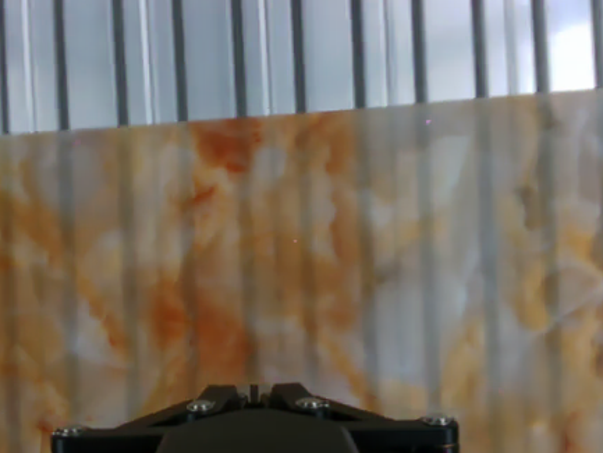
The surface at (592,443) has a depth from the camera of 43.7 centimetres.
In this image, the depth of the surface at (251,307) is roughly 42.5 centimetres.
The surface at (38,346) sits 41.6 centimetres from the camera.
In camera coordinates, the surface at (116,209) has a depth of 42.2 centimetres.
From the surface at (17,20) to the surface at (29,229) it is 14.3 centimetres.
The surface at (592,443) and the surface at (297,219) are 24.9 centimetres apart.
The surface at (17,20) appears at a camera distance of 42.2 centimetres.
